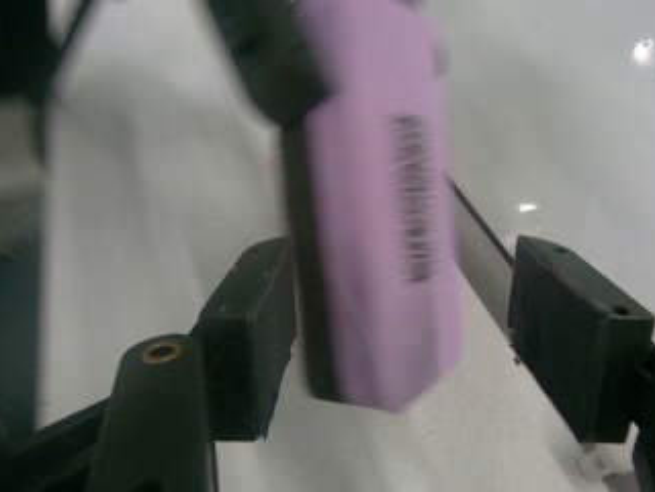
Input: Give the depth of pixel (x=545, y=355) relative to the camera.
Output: Maybe 8.4 cm.
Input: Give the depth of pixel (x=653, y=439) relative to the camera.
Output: Maybe 6.3 cm.
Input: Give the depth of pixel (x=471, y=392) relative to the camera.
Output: Maybe 18.3 cm.
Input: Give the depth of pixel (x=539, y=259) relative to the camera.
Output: Maybe 8.6 cm.
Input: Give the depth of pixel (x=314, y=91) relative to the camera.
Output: Maybe 11.2 cm.
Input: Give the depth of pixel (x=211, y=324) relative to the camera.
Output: Maybe 7.2 cm.
